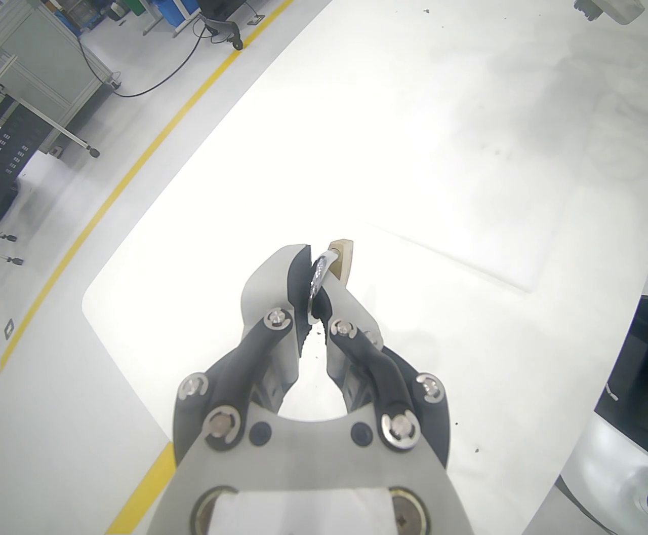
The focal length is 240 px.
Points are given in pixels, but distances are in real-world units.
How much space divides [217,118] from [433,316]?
5.807ft

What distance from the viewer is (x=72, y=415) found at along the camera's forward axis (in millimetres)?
1138

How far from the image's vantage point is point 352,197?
0.992 feet

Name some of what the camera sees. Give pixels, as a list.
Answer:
- lock (345,262)

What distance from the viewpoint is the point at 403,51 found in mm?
357

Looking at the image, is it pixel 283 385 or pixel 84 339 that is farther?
pixel 84 339

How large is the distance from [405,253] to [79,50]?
131.03 inches

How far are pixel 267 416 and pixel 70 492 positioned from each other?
1.85 metres

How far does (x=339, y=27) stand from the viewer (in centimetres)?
41.4

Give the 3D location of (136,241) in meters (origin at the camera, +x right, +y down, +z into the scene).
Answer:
(-0.285, -0.041, 0.378)

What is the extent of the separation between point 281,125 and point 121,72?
325.8 centimetres

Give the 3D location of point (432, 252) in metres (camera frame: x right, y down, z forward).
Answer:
(0.127, -0.016, 0.258)

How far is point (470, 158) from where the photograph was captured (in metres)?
0.28

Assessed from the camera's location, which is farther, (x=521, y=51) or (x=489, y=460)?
(x=521, y=51)

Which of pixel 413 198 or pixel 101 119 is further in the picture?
pixel 101 119

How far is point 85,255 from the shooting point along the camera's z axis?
4.858ft

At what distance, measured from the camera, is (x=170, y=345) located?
30.4 centimetres

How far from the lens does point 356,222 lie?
291 mm
